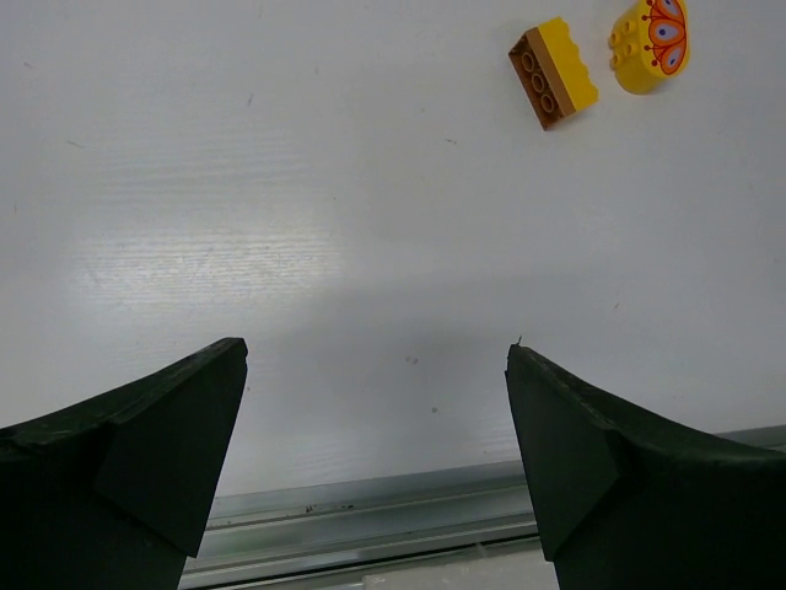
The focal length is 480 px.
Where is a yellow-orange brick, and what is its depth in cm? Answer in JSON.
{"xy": [554, 73], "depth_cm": 32.7}
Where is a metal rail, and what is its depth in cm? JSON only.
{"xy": [369, 523], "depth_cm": 35.4}
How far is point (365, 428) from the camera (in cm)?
34.4
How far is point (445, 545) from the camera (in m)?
0.363
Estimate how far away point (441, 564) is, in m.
0.351
